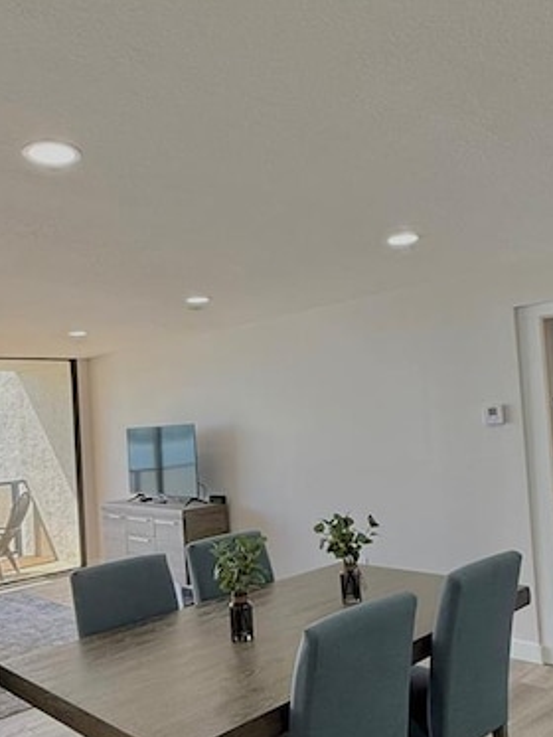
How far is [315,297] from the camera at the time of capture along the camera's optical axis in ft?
15.7

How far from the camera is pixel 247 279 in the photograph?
4.08 metres

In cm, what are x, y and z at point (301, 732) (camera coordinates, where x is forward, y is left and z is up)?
(167, -6, -94)

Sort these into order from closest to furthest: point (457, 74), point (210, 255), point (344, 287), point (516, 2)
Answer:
1. point (516, 2)
2. point (457, 74)
3. point (210, 255)
4. point (344, 287)

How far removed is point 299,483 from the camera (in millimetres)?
5263

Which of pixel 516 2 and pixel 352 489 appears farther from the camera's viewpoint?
pixel 352 489

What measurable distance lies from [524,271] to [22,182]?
2.84m

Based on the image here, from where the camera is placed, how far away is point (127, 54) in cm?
160

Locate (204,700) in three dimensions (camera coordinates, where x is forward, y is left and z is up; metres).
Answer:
(1.82, 0.20, -0.93)

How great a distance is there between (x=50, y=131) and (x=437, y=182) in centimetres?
141

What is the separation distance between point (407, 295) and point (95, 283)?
2.04m

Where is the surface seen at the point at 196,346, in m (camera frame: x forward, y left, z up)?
(6.24, 0.74, 0.18)

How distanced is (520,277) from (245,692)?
118 inches

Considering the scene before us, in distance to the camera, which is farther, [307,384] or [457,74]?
[307,384]

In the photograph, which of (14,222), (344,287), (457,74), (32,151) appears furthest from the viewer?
(344,287)

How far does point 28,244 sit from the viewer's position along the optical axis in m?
3.07

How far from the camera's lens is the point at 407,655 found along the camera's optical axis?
1.96 metres

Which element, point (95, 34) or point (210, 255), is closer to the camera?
point (95, 34)

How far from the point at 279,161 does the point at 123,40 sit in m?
0.82

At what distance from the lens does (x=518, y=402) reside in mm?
3961

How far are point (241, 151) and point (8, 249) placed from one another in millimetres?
1495

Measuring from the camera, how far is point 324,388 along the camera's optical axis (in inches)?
200

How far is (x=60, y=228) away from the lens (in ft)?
9.43
